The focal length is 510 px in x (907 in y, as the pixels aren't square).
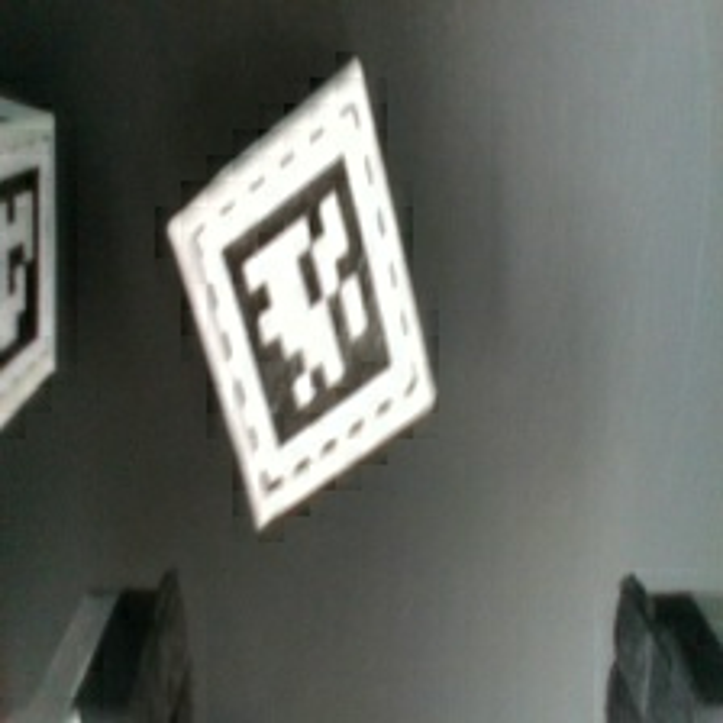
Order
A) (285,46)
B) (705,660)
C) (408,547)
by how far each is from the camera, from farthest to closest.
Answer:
1. (408,547)
2. (285,46)
3. (705,660)

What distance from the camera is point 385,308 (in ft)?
0.259

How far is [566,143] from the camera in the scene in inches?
4.14

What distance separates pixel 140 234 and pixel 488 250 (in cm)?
7.3

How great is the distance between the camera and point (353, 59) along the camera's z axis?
101mm

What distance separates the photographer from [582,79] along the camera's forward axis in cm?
10.3

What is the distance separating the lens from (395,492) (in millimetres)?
118

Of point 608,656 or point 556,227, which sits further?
point 608,656

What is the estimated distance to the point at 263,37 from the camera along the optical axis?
99 millimetres

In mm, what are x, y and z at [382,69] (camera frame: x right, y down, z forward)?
(3, -32, 101)

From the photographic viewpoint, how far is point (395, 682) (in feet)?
0.419

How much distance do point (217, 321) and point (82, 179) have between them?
4.6 centimetres

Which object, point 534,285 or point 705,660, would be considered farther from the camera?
point 534,285

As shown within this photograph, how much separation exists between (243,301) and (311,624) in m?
0.062

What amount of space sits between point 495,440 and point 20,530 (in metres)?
0.109

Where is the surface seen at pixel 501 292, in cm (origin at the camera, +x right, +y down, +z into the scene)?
(2.9, -0.8, 11.0)

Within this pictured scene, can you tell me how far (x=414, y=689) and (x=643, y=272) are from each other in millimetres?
77

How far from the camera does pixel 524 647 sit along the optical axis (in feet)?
0.417

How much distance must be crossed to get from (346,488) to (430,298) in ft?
0.103

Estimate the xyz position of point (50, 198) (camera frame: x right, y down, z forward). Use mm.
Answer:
(-63, -18, 102)

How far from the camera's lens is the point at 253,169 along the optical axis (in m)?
0.075

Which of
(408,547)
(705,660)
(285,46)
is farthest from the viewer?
(408,547)

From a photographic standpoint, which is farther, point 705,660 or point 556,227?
point 556,227
